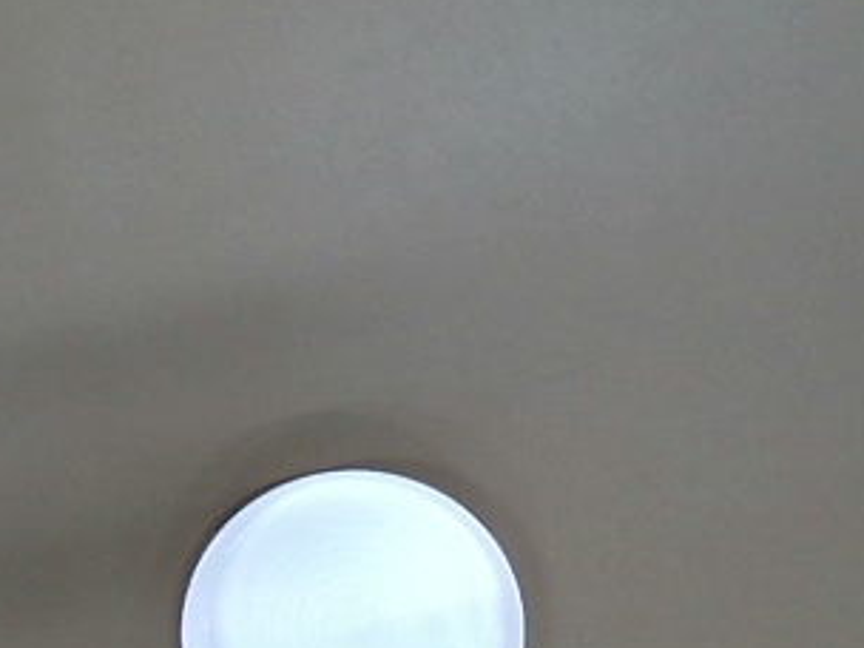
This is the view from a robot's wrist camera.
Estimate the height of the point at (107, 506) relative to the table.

about 0 mm

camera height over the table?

about 579 mm

